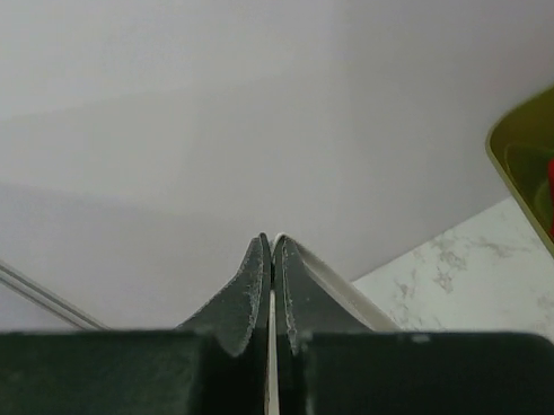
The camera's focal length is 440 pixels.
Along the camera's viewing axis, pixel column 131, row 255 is 93.9 centimetres out.
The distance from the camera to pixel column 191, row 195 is 83.0 centimetres.
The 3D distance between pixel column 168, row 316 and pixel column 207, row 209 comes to 35.0 centimetres.
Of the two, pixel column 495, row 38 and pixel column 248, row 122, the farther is pixel column 248, row 122.
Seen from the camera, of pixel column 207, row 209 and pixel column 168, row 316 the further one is pixel column 168, row 316.
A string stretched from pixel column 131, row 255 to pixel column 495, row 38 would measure 78.1 centimetres.
